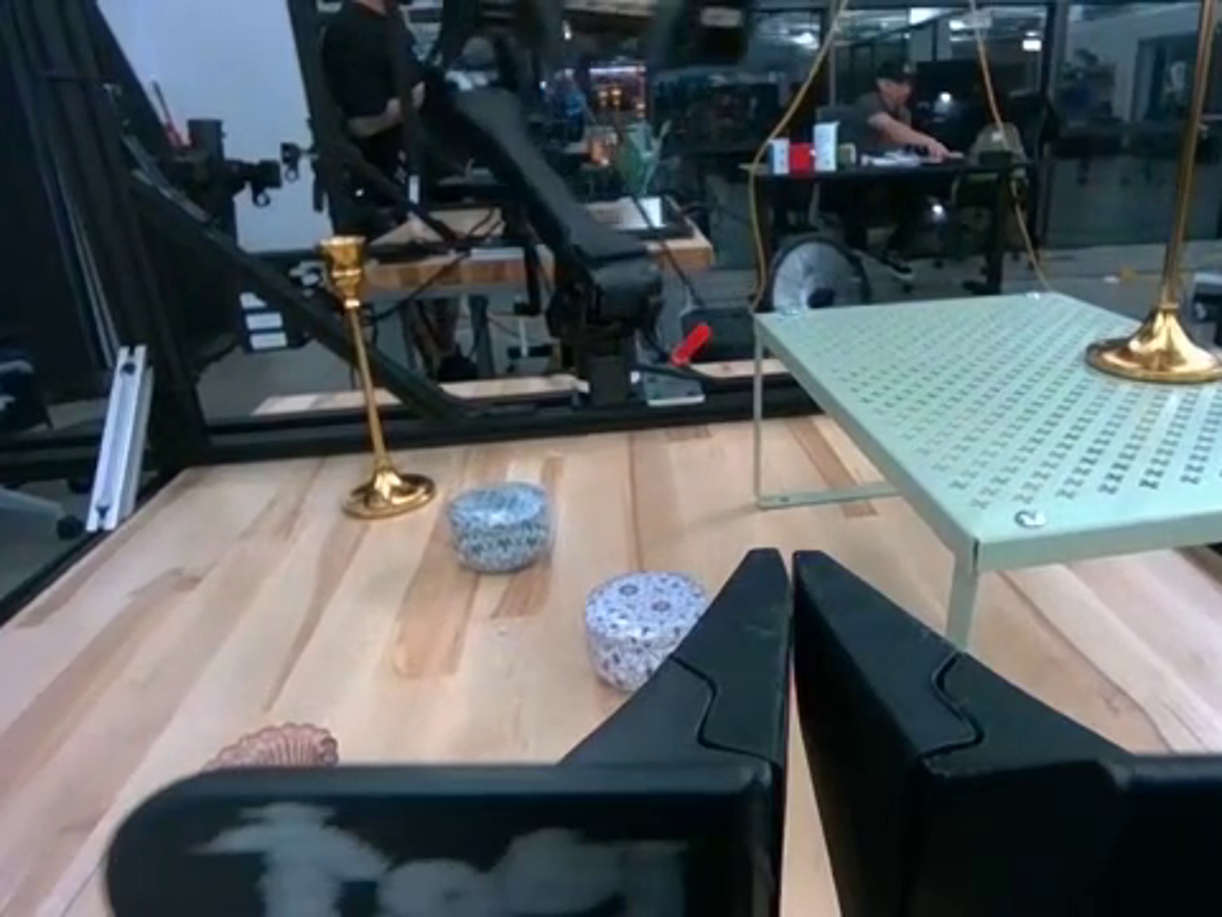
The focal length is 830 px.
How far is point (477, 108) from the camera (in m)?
0.748
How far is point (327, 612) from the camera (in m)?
0.485
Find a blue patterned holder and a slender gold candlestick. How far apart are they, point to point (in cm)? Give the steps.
Blue patterned holder: pixel (500, 513), depth ≈ 51.2 cm
Slender gold candlestick: pixel (390, 495), depth ≈ 61.9 cm
Offset across the image ≈ 11.2 cm
Depth offset = 61.9 - 51.2 = 10.7 cm
Distance = √(offset across the image² + depth offset²) = √(11.2² + 10.7²) = 15.5 cm
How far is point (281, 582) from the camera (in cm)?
51.9
